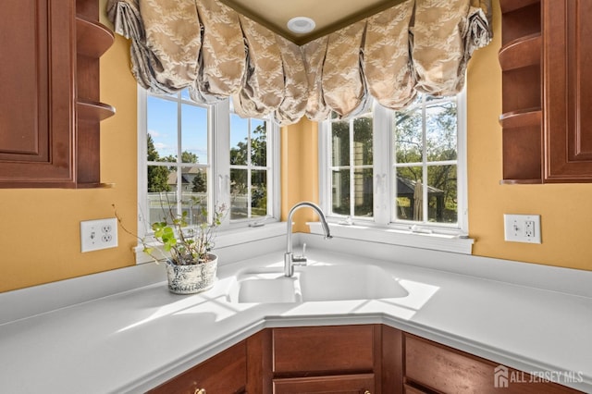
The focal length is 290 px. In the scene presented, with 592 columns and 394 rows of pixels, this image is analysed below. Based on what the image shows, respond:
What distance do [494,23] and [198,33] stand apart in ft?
4.65

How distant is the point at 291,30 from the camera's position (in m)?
1.94

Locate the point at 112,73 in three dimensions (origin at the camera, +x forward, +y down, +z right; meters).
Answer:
(1.25, -0.53, -0.80)

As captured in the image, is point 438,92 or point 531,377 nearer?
point 531,377

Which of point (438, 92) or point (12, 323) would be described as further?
point (438, 92)

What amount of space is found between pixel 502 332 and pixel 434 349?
21 cm

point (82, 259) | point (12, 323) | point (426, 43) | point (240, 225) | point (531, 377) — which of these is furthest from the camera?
point (240, 225)

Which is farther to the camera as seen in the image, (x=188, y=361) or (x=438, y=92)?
(x=438, y=92)

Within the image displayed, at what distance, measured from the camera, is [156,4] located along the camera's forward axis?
1.27 meters

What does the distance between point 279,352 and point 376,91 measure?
4.67ft

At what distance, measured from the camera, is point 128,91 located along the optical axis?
51.5 inches

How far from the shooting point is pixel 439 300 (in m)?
1.16

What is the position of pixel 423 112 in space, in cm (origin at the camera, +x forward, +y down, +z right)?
(171, -50, 75)

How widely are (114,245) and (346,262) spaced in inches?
47.4

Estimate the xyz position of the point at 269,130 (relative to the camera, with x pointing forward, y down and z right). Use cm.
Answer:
(215, -49, -20)

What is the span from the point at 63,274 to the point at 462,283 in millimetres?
1701

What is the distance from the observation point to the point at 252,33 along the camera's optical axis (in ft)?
5.49

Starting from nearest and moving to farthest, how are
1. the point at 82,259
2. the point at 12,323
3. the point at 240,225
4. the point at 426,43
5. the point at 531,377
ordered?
1. the point at 531,377
2. the point at 12,323
3. the point at 82,259
4. the point at 426,43
5. the point at 240,225

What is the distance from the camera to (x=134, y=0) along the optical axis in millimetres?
1237

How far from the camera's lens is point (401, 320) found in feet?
3.33

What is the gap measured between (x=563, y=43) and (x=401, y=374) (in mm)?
1221

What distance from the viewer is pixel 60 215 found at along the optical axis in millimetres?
1112

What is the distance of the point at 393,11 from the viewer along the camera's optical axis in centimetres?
160
